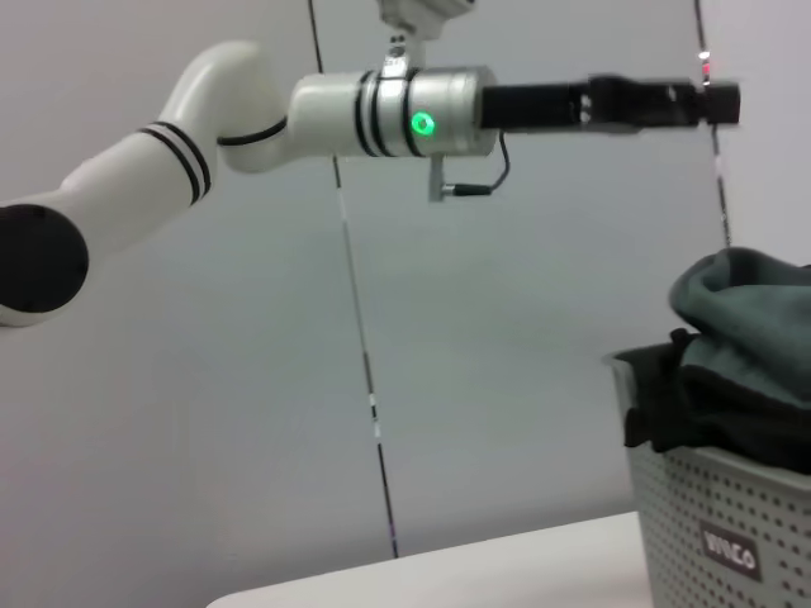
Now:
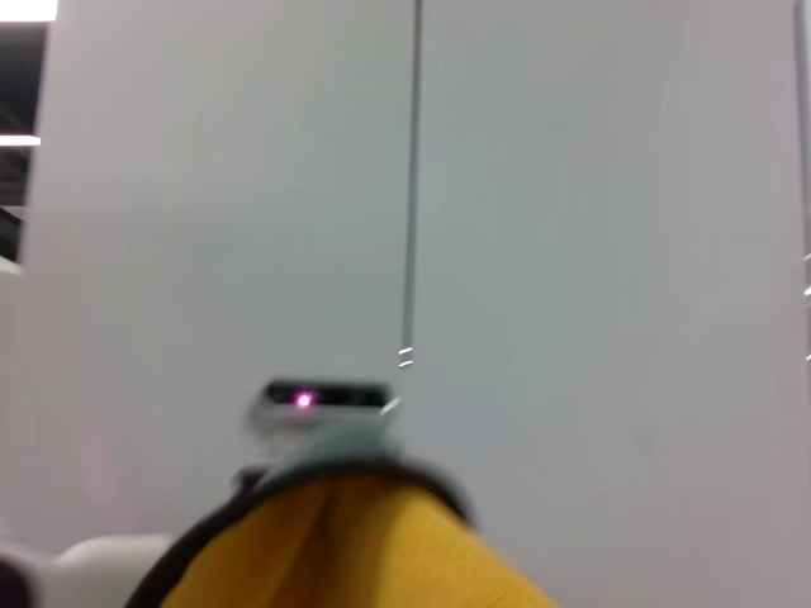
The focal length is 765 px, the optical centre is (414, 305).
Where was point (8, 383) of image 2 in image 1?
out of view
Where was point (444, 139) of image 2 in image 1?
out of view
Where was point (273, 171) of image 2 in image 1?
out of view
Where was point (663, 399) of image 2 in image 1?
[569, 71]
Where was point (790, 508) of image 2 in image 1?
[687, 149]
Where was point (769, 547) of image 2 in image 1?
[673, 185]
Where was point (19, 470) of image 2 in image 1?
out of view
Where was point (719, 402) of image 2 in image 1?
[618, 65]
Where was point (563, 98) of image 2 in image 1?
out of view
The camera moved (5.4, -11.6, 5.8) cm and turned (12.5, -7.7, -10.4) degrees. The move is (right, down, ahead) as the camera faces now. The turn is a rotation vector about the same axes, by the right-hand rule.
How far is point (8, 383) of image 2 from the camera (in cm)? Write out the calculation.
In image 1: out of view, so can't triangulate
Depth by eye ~ 76.8 cm
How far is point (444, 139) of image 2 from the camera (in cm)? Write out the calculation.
In image 1: out of view, so can't triangulate
Depth by eye ~ 80.4 cm
